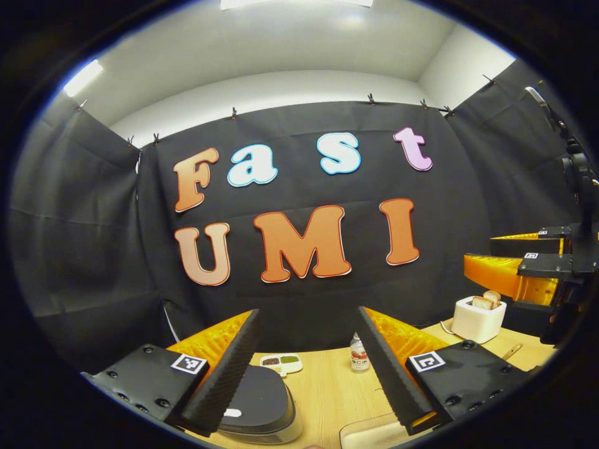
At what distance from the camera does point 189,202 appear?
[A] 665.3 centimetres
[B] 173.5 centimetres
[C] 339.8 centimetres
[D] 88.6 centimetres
D
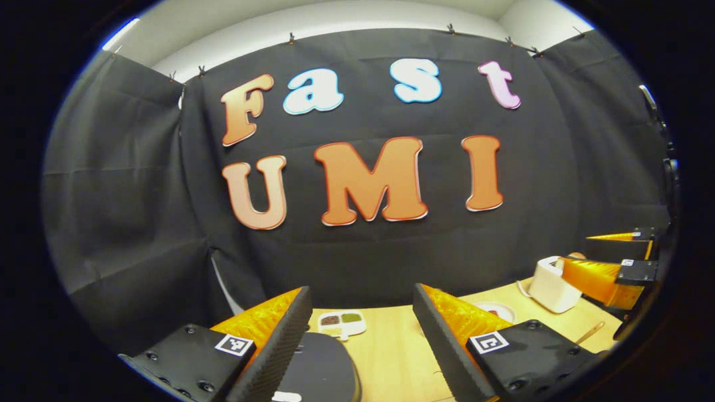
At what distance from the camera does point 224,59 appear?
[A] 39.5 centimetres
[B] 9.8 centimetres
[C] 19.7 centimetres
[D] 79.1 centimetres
D
